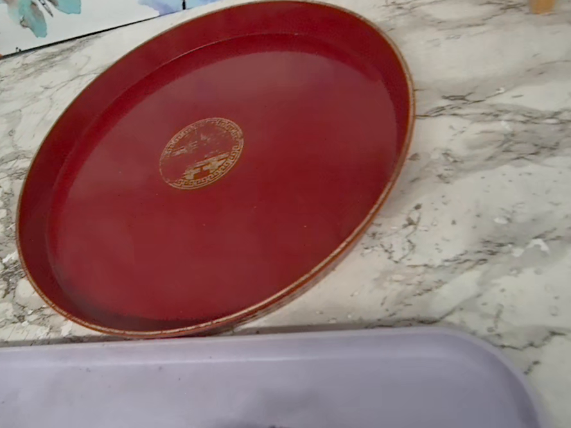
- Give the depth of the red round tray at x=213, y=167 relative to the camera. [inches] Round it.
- 13 inches, roughly.
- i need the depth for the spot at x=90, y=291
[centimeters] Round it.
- I'd say 28 centimeters.
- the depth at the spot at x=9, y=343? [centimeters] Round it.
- Around 27 centimeters.
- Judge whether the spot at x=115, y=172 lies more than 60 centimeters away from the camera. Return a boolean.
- False
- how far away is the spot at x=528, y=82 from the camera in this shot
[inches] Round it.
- Roughly 12 inches.
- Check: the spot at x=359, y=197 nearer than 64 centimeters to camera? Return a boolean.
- True
